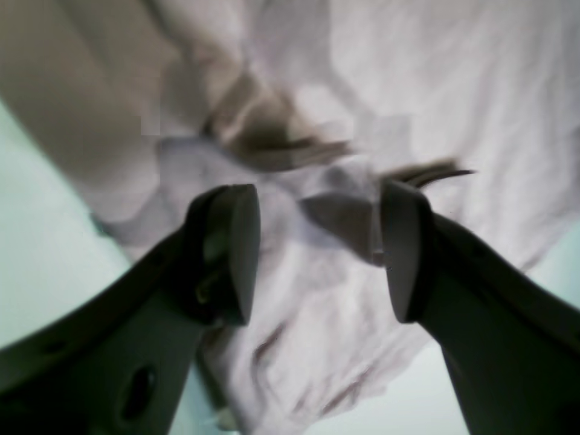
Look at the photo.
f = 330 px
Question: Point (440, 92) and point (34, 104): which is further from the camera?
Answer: point (440, 92)

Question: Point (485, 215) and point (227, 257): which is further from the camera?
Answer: point (485, 215)

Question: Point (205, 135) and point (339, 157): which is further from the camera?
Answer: point (339, 157)

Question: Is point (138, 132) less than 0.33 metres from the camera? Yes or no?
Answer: yes

